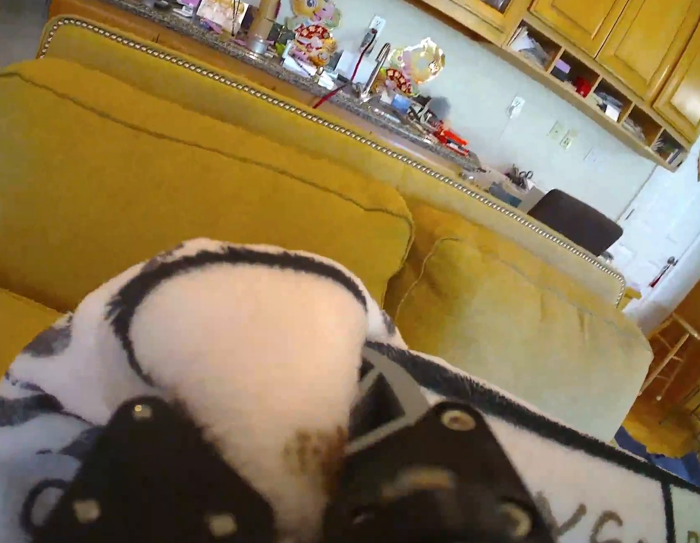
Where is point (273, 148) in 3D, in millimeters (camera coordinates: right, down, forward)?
(-108, -177, 567)

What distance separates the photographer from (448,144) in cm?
162.5

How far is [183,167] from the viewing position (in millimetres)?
484

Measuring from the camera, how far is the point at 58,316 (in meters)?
0.43

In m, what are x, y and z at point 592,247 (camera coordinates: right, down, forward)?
(1.042, -0.088, 1.730)

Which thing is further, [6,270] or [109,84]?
[109,84]

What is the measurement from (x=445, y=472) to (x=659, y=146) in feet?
9.14

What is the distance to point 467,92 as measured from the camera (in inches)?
81.61

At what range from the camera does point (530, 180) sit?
91.52 inches

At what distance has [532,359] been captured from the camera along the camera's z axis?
0.69 metres

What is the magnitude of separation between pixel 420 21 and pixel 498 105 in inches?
24.73

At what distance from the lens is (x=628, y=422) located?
2.59 m

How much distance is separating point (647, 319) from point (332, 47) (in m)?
3.21

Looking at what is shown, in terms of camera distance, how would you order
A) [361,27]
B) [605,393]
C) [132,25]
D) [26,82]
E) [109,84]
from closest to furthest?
[26,82] → [109,84] → [605,393] → [132,25] → [361,27]

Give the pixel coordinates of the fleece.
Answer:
(229, 341)

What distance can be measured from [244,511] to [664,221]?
11.428 ft

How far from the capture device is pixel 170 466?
0.232ft

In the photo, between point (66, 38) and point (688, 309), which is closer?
point (66, 38)
